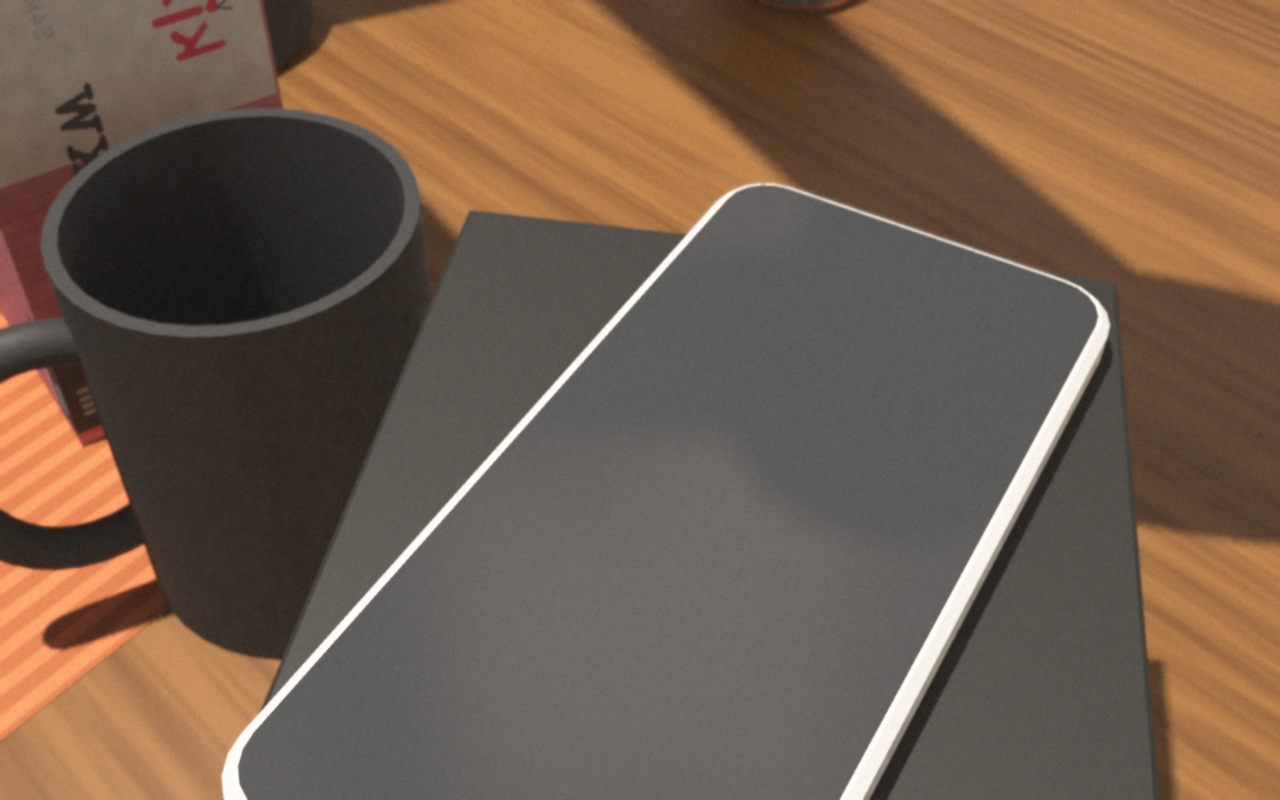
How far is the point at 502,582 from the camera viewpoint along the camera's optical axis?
0.651ft

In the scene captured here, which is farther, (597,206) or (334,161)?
(597,206)

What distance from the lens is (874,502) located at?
0.209m

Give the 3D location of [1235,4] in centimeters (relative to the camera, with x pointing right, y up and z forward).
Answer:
(22.1, 14.7, 55.5)

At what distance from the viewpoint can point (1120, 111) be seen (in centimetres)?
50.4

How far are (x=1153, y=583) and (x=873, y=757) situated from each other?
0.204 m

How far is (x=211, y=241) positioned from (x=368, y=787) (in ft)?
0.644

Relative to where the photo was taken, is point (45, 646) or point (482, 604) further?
point (45, 646)

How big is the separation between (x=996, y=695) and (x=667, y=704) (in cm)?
4.5

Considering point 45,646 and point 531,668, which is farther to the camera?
point 45,646

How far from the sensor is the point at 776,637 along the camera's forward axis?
0.631ft

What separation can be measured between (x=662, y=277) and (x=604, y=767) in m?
0.091

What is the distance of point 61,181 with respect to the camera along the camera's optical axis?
34.1 centimetres

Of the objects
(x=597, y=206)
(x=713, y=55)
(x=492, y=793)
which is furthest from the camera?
(x=713, y=55)

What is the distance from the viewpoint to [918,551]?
202 millimetres

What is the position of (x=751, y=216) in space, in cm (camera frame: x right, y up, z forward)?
(1.9, 3.1, 25.5)

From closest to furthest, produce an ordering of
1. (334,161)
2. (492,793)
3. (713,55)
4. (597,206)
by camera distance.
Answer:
(492,793) < (334,161) < (597,206) < (713,55)

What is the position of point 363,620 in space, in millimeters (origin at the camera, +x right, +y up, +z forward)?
(-36, -29, 194)

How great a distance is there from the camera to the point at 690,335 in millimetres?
233

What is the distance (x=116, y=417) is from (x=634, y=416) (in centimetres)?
13.1

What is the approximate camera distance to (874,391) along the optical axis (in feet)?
0.737

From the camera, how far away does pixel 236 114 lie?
32.4 centimetres

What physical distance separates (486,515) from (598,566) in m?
0.018
